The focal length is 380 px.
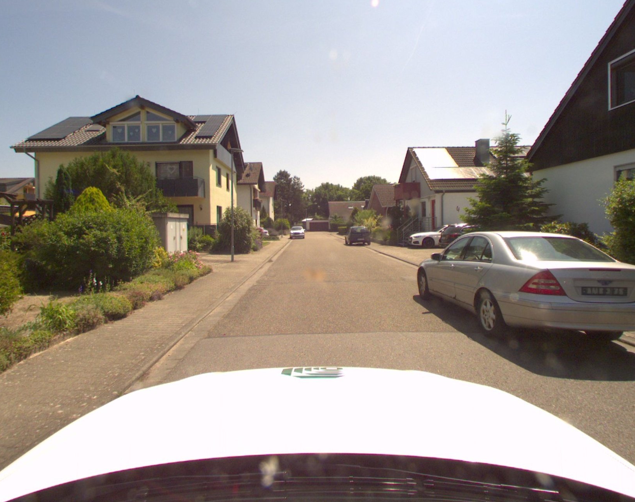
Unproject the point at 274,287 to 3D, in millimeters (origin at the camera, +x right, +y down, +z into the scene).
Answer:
(-1090, 874, 9495)

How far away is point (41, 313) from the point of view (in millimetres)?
6093

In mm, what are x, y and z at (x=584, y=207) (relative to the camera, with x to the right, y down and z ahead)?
(8298, -1365, 11932)

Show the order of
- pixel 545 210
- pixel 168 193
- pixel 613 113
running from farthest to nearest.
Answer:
pixel 168 193 > pixel 545 210 > pixel 613 113

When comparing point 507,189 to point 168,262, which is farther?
point 507,189

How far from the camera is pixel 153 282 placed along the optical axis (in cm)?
877

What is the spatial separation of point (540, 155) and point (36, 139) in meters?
28.3

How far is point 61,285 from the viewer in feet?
27.8

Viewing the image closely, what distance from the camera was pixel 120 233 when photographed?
867 centimetres

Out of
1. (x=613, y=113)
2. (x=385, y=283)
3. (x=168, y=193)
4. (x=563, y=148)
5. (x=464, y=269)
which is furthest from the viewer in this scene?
(x=168, y=193)

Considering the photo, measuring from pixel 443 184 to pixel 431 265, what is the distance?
18978 millimetres

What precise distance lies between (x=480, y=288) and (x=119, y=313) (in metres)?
5.84

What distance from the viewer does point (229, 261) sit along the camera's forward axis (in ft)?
52.5

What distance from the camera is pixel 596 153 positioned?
437 inches

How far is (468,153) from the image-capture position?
27713 millimetres

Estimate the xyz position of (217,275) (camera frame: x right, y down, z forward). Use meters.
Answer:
(-3.17, 0.74, 11.91)

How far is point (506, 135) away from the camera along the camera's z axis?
44.0ft

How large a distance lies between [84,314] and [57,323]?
1.45ft

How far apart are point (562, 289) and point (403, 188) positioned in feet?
81.2

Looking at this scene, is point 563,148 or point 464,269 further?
point 563,148

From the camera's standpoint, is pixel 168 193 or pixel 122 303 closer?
pixel 122 303

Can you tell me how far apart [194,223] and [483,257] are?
2128 centimetres

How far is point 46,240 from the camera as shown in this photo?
31.6ft
